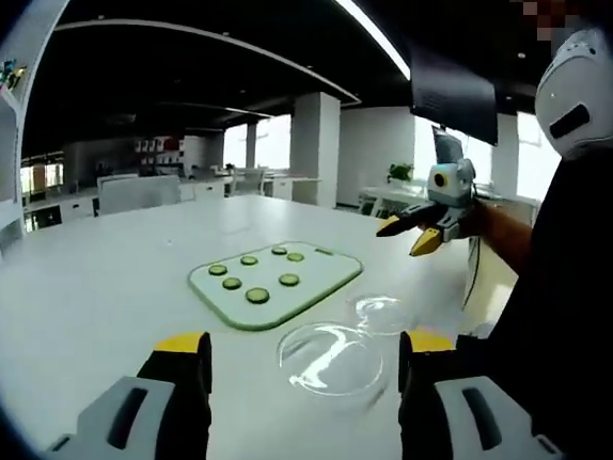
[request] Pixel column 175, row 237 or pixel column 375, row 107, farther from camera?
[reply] Pixel column 375, row 107
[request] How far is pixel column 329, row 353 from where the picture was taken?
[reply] 212 mm
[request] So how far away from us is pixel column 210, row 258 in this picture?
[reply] 424 mm
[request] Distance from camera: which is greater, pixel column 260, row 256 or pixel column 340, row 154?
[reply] Pixel column 340, row 154
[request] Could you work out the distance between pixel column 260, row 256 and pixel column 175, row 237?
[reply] 267 mm
